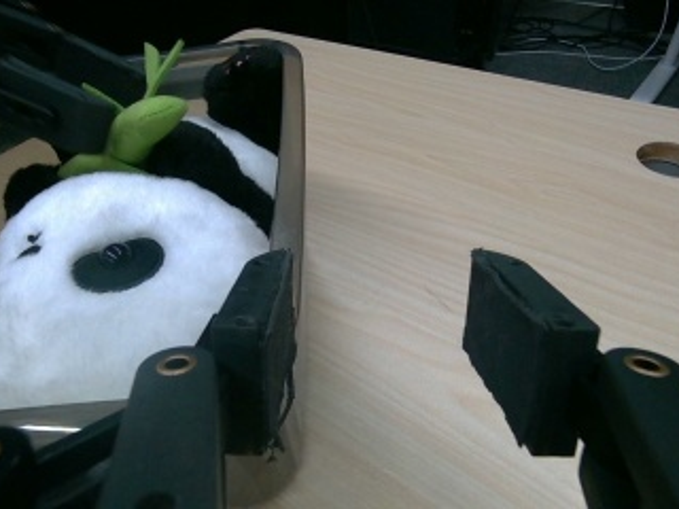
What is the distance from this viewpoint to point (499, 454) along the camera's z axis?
219 millimetres

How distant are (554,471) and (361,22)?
1.847 meters

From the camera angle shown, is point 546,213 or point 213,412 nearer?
point 213,412

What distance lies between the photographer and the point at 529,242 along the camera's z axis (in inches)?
12.34

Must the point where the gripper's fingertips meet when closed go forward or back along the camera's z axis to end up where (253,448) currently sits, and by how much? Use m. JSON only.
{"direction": "back", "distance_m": 0.034}

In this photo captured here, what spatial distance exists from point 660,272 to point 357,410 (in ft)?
0.685

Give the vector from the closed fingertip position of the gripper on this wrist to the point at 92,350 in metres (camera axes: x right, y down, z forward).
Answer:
(-0.085, 0.023, 0.030)

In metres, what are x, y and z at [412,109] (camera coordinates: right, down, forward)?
(0.072, -0.143, 0.453)

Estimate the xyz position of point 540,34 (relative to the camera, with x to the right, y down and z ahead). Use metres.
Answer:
(0.880, -0.964, 2.007)

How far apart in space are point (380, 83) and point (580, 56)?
5.714 feet

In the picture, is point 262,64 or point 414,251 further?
point 414,251

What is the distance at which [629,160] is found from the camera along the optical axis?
36.7 centimetres

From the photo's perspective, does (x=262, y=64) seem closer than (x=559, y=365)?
No

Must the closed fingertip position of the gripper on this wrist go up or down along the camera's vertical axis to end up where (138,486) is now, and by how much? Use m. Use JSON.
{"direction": "down", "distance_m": 0.018}

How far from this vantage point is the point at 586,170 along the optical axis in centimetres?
36.2

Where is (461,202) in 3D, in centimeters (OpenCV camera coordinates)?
(9.2, -3.9, 34.9)

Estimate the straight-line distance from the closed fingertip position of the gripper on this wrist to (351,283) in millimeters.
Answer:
191

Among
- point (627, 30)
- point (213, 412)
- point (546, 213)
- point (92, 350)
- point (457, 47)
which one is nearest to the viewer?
point (213, 412)

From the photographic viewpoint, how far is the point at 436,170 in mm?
380

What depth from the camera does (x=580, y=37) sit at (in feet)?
6.422

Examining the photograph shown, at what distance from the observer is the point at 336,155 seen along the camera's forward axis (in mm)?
408

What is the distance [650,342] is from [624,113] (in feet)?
0.838

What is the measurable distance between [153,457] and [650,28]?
241.4 centimetres

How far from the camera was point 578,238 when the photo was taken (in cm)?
31.2

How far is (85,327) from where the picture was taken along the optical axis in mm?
144

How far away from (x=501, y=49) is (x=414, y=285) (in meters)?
1.983

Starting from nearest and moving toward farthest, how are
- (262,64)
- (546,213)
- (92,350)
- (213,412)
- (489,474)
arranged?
1. (213,412)
2. (92,350)
3. (489,474)
4. (262,64)
5. (546,213)
